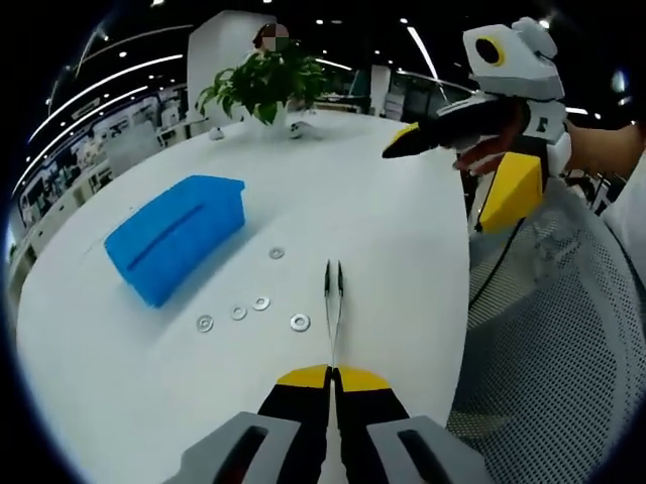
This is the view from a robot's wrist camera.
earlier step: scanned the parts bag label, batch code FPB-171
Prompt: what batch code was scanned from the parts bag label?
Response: the batch code was FPB-171.

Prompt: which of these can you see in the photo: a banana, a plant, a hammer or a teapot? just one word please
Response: plant

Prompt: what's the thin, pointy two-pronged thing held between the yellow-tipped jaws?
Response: it's a pair of tweezers.

Prompt: Determine whether the spot at [232, 217] is positioned farther from the camera than the spot at [181, 350]. Reply YES or NO.
Response: YES.

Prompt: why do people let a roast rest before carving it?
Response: resting lets the juices settle back into the meat so less runs out when you cut it.

Prompt: From where this photo was taken, how far away is the blue rectangular container at [178, 237]? Use cm.
Response: 15.8

Prompt: Which is the more distant of the spot at [262, 232] and the spot at [406, 373]?
Response: spot at [262, 232]

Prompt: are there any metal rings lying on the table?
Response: yes, there are several metal rings lying on the table.

